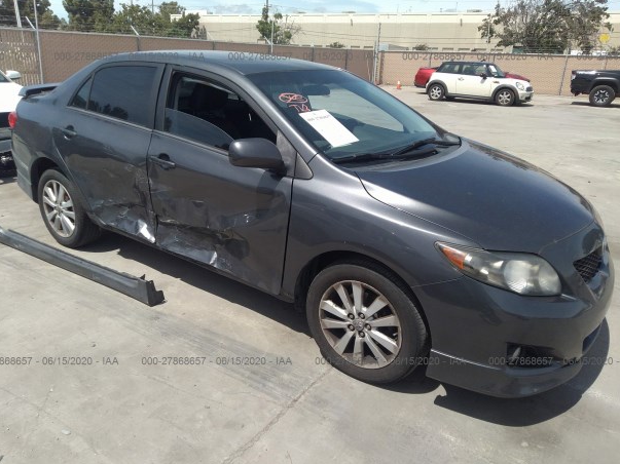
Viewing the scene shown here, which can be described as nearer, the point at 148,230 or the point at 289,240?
the point at 289,240

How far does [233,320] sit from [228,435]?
1120mm

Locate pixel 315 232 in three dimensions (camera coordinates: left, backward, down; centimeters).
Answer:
(-3, -290, 0)

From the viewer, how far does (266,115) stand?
3161 millimetres

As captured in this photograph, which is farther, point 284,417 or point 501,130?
point 501,130

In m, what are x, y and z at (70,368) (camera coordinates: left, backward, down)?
(1.42, -3.04, 0.81)

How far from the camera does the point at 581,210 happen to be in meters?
3.09

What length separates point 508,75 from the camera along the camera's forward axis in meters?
20.4

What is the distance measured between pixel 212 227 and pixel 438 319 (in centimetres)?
161

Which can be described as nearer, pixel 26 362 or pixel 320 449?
pixel 320 449

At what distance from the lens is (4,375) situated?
2.96m

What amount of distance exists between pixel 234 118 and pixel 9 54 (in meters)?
12.4

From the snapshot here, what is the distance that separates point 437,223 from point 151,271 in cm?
268

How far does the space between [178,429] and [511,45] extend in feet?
152

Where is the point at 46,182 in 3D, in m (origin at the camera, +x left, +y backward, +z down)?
(2.35, -4.59, -0.44)

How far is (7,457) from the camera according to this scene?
238cm

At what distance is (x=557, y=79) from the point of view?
90.2 feet

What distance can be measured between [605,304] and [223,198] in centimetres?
229

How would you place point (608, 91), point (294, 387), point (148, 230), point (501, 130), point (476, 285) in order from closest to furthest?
point (476, 285) → point (294, 387) → point (148, 230) → point (501, 130) → point (608, 91)

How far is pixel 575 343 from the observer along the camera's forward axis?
8.48 feet

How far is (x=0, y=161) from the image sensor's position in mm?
6730

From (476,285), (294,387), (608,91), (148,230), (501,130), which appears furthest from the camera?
(608,91)

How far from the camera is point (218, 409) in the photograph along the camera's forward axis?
2739mm
